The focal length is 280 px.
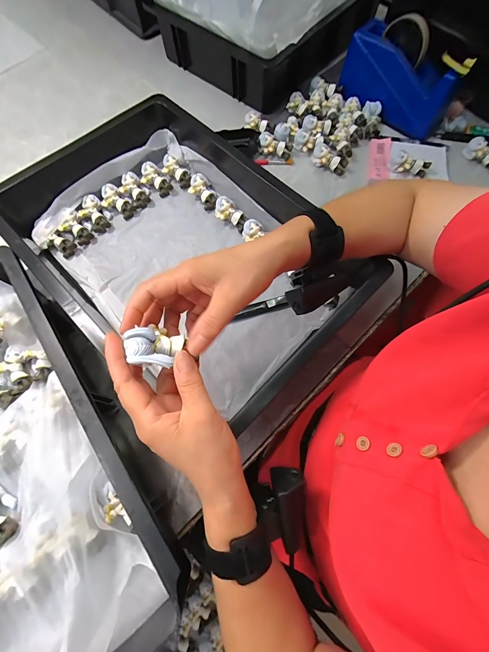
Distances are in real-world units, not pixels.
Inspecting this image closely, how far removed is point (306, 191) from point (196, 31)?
1.064 feet

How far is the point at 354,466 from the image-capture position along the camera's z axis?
235 mm

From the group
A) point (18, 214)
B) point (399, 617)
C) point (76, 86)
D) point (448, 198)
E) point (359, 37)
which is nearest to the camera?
point (399, 617)

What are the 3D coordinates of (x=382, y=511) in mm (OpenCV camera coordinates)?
(97, 130, 197)

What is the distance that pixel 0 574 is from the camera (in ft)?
0.90

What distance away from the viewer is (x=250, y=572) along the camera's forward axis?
0.21 meters

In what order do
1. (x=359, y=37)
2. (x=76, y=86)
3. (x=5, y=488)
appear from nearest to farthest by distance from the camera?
(x=5, y=488) < (x=359, y=37) < (x=76, y=86)

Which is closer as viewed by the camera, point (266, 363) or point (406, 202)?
point (406, 202)

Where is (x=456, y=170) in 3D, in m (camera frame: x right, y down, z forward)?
(0.360, -0.264, 0.476)

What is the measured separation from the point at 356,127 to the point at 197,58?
32.1 cm

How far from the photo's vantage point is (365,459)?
0.23 metres

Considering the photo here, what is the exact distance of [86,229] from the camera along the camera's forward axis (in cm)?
43.1

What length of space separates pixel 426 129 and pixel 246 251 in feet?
1.57

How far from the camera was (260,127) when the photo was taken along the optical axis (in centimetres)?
50.3

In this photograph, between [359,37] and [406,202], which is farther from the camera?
[359,37]

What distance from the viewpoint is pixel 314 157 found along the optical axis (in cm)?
48.8

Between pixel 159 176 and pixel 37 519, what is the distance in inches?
18.76

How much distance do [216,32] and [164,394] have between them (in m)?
0.58

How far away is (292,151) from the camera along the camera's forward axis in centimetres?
50.0

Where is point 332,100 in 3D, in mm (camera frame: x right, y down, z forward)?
(156, -397, 494)

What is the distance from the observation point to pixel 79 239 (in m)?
0.43

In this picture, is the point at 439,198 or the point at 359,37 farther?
the point at 359,37

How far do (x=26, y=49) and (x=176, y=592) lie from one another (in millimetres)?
936
